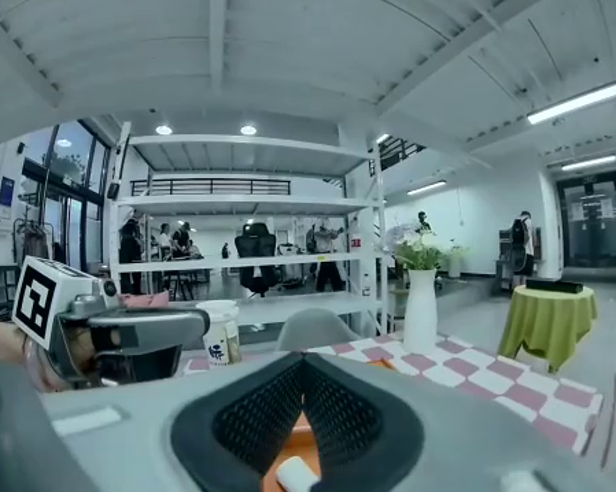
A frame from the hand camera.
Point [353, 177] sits 83.1 inches from the camera.
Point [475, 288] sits 120.8 inches from the camera.
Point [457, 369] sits 15.5 inches from the camera.
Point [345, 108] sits 88.1 inches from the camera.
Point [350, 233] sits 81.4 inches from the camera.
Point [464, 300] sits 116.1 inches from the camera.
